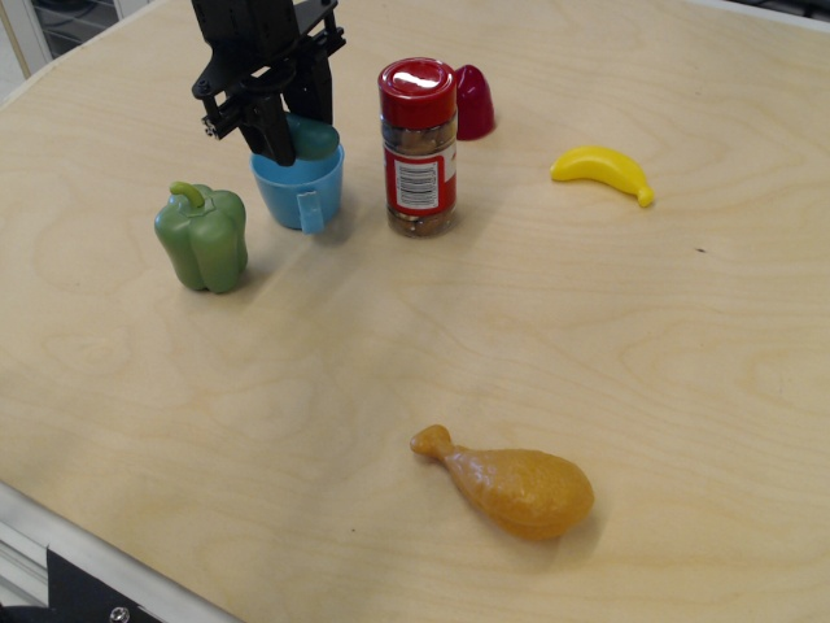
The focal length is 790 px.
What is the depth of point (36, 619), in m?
0.250
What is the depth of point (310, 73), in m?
0.428
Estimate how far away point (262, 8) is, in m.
0.379
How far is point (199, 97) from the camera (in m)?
0.384
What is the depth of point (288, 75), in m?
0.424
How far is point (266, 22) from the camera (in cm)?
38.5
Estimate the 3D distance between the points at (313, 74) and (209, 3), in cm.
6.4
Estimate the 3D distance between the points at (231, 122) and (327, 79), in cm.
6.5
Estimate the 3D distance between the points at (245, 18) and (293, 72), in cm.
4.9
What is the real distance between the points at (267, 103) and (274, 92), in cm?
1.8
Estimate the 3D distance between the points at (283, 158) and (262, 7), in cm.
8.5
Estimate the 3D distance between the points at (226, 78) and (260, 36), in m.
0.026
